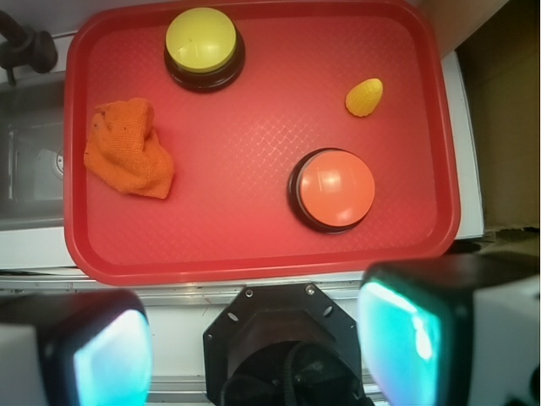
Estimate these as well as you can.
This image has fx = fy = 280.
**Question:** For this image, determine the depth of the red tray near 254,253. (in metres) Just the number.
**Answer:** 0.298

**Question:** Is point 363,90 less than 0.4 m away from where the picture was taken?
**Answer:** Yes

